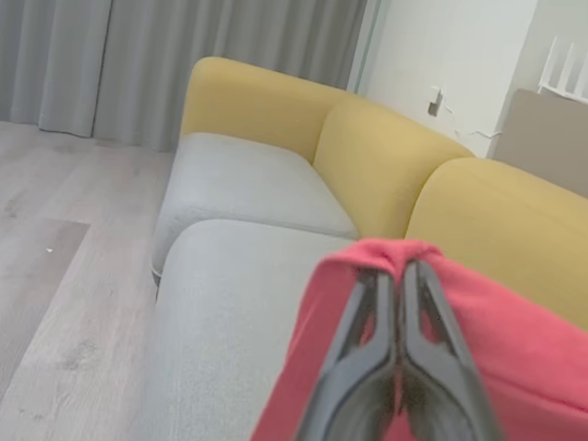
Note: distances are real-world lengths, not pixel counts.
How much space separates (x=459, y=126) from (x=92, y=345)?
1.386 metres

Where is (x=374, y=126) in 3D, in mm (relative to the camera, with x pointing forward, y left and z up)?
(1951, -296, 347)

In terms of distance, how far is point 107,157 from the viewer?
10.013 feet

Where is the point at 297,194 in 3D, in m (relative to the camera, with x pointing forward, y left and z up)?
(1.844, -0.015, 0.087)

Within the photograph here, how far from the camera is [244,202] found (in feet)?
5.209

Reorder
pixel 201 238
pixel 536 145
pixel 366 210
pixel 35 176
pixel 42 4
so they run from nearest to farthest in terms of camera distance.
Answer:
pixel 201 238
pixel 536 145
pixel 366 210
pixel 35 176
pixel 42 4

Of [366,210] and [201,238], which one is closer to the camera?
[201,238]

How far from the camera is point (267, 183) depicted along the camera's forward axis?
1.855 metres

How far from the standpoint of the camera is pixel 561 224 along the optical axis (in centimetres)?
93.8

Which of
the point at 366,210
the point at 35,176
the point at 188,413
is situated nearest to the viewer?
the point at 188,413

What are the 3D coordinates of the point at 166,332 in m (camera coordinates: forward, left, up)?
(0.962, 0.214, -0.192)

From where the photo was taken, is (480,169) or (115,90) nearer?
(480,169)

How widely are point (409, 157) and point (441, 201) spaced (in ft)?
0.891

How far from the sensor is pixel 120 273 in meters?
1.812

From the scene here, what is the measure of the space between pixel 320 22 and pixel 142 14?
3.377 feet

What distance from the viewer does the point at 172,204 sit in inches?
63.38

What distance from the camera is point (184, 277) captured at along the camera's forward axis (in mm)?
1115

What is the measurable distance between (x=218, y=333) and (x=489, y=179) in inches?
28.46

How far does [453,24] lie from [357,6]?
55.98 inches

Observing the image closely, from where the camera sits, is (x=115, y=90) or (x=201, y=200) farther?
(x=115, y=90)

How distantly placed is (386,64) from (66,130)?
1.882 metres

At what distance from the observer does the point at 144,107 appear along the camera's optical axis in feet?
11.135

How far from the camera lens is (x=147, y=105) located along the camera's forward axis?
11.140ft
